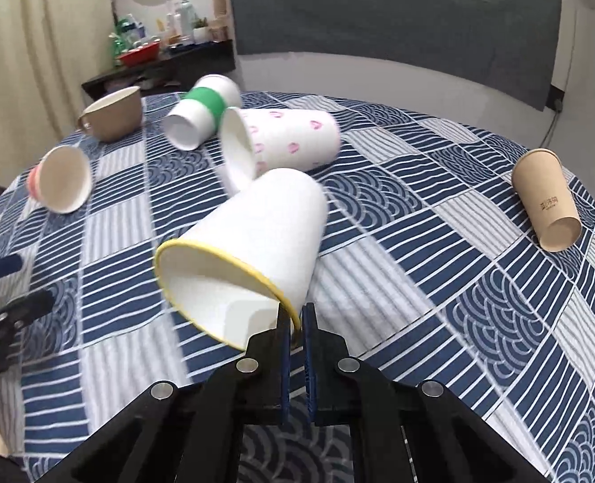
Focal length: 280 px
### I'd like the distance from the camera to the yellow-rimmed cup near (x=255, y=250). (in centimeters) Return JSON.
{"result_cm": 10.0}

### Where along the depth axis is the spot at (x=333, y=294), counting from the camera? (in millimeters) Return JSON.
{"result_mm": 166}

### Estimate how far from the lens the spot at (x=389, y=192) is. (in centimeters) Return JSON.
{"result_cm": 23.4}

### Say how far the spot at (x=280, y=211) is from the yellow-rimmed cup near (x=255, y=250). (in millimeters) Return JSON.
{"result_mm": 31}

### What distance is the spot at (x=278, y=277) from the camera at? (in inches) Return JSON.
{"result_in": 3.9}

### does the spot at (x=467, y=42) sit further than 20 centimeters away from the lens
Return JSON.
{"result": true}

